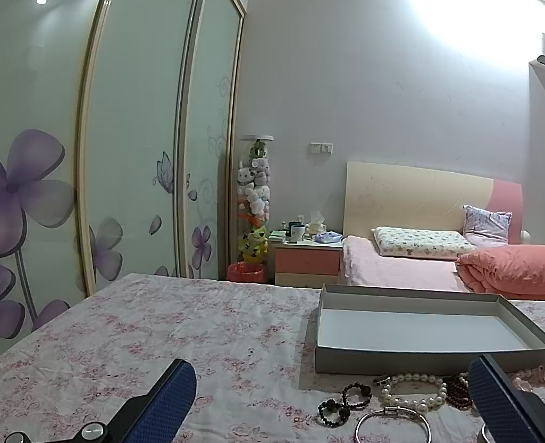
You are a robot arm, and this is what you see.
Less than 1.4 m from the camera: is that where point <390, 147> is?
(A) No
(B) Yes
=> A
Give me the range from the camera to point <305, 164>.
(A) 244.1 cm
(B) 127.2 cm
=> A
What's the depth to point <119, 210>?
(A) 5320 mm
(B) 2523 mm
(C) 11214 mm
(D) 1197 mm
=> D
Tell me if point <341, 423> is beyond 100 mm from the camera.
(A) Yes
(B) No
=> A
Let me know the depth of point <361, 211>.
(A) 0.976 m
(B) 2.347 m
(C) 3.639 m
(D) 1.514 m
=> B
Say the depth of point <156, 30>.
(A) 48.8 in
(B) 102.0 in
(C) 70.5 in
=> A
